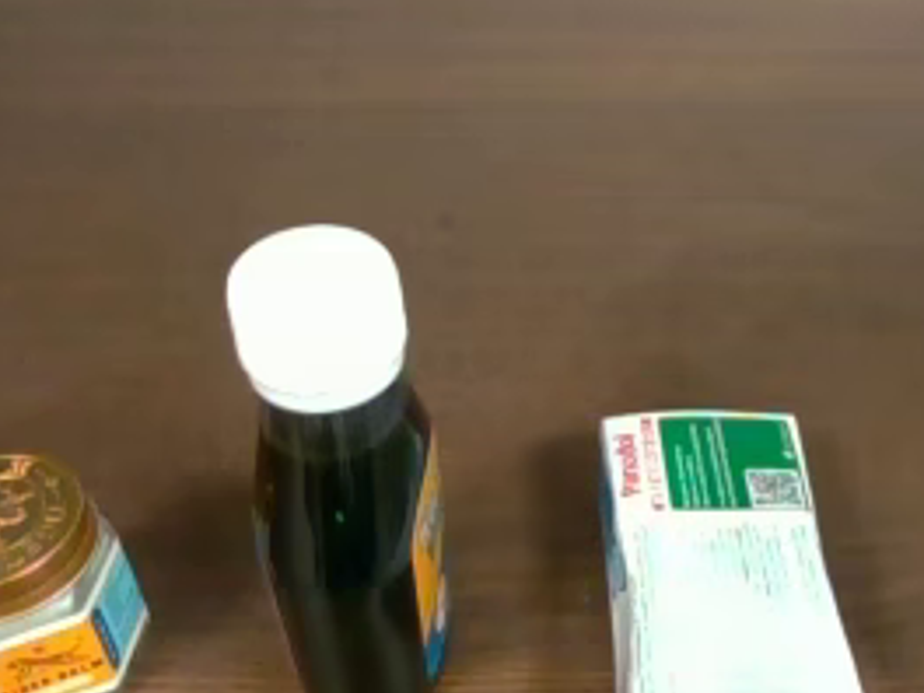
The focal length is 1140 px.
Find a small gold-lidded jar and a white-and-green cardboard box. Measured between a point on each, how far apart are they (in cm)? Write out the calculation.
Small gold-lidded jar: at (12, 582), depth ≈ 22.8 cm
White-and-green cardboard box: at (743, 663), depth ≈ 24.0 cm
Offset across the image ≈ 15.0 cm
Depth offset = 24.0 - 22.8 = 1.2 cm
Total distance = sqrt(offset across the image^2 + depth offset^2) = sqrt(15.0^2 + 1.2^2) = 15.0 cm
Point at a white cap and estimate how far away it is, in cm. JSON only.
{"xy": [320, 320], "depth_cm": 19.4}
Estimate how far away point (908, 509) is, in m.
0.31
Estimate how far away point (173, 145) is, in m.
0.45
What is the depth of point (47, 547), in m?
0.23
